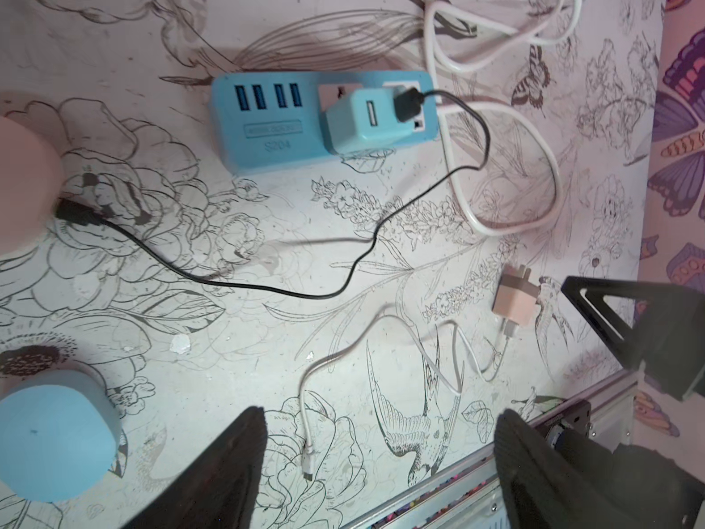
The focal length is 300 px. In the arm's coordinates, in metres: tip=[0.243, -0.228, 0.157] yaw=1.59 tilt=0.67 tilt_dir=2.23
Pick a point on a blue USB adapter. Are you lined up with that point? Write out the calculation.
Blue USB adapter: pixel (366, 120)
Going straight down, the gripper lands at: (273, 314)
Error right in the image ≈ 0.033 m
Error up in the image ≈ 0.111 m
Image right, in the arm's axes = (cos(yaw), sin(yaw)) = (cos(1.59), sin(1.59)) = (-0.019, 1.000)
Image up, in the arm's axes = (-sin(yaw), cos(yaw)) = (-1.000, -0.019)
Move = error right × image right + error up × image up = 0.033 × (-0.019, 1.000) + 0.111 × (-1.000, -0.019) = (-0.112, 0.031) m
Goal = tip + move = (0.243, -0.228) + (-0.112, 0.031) = (0.131, -0.197) m
Distance to move = √((-0.112)² + 0.031²) = 0.116 m
Lined up (within 0.02 m)? 0.116 ≥ 0.02, so no
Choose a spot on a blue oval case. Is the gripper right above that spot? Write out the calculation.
Blue oval case: pixel (46, 433)
Going straight down, the gripper lands at: (273, 314)
Error right in the image ≈ -0.112 m
Error up in the image ≈ -0.033 m
Image right, in the arm's axes = (cos(yaw), sin(yaw)) = (cos(1.59), sin(1.59)) = (-0.019, 1.000)
Image up, in the arm's axes = (-sin(yaw), cos(yaw)) = (-1.000, -0.019)
Move = error right × image right + error up × image up = -0.112 × (-0.019, 1.000) + (-0.033) × (-1.000, -0.019) = (0.035, -0.111) m
Goal = tip + move = (0.243, -0.228) + (0.035, -0.111) = (0.278, -0.339) m
Distance to move = √(0.035² + (-0.111)²) = 0.116 m
Lined up (within 0.02 m)? 0.116 ≥ 0.02, so no
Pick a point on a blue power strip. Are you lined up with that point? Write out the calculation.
Blue power strip: pixel (273, 126)
Going straight down, the gripper lands at: (273, 314)
Error right in the image ≈ -0.004 m
Error up in the image ≈ 0.115 m
Image right, in the arm's axes = (cos(yaw), sin(yaw)) = (cos(1.59), sin(1.59)) = (-0.019, 1.000)
Image up, in the arm's axes = (-sin(yaw), cos(yaw)) = (-1.000, -0.019)
Move = error right × image right + error up × image up = -0.004 × (-0.019, 1.000) + 0.115 × (-1.000, -0.019) = (-0.115, -0.006) m
Goal = tip + move = (0.243, -0.228) + (-0.115, -0.006) = (0.128, -0.234) m
Distance to move = √((-0.115)² + (-0.006)²) = 0.115 m
Lined up (within 0.02 m)? 0.115 ≥ 0.02, so no
